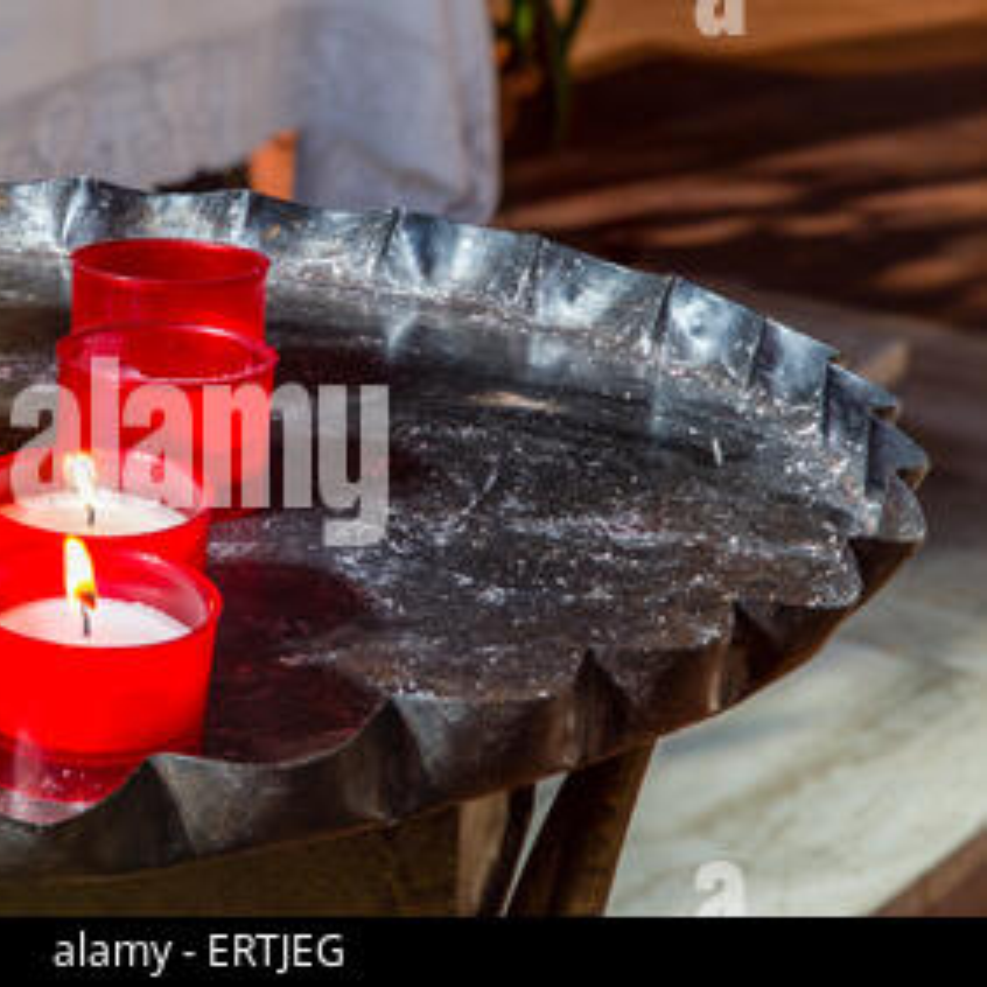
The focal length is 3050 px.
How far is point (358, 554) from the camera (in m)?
0.830
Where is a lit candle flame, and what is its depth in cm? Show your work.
Location: (78, 579)
Endpoints: (71, 540), (89, 635)
Size in pixels = √((89 - 71)² + (635 - 540)²) = 97 px
Actual size ≈ 2.3 cm
Depth = focal length · actual size / size in pixels = 3050 · 2.3 / 97 = 72.3 cm
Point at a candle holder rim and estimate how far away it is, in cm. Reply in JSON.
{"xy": [106, 649], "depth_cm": 69.2}
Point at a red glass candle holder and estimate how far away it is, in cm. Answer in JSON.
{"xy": [78, 687], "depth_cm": 69.4}
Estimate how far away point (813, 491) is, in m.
0.885
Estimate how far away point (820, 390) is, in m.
0.952
